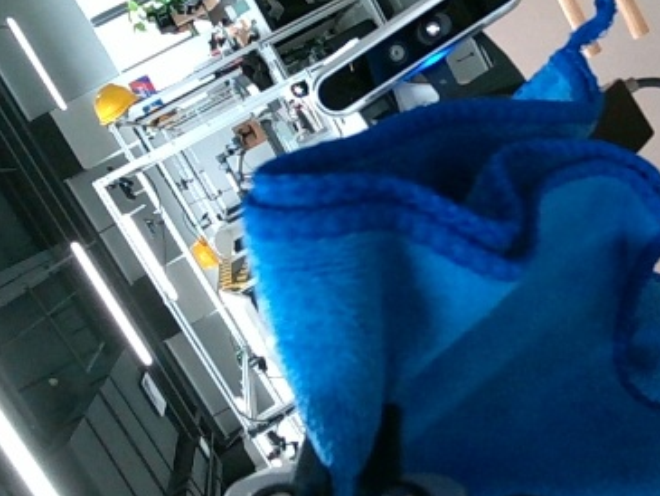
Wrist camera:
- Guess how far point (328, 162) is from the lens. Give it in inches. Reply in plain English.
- Looking through the camera, point (328, 162) is about 5.5 in away.
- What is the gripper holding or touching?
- The gripper is holding a blue cloth.
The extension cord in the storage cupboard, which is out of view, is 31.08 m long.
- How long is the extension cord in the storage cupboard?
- The extension cord in the storage cupboard is 31.08 m long.
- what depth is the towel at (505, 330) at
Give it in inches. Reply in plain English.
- The towel at (505, 330) appears at a camera distance of 6.0 in.
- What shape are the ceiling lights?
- The ceiling lights are long, thin, straight strips.
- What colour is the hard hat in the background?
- Yellow
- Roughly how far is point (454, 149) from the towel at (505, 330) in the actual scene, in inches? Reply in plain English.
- A string stretched from point (454, 149) to the towel at (505, 330) would measure 1.6 in.
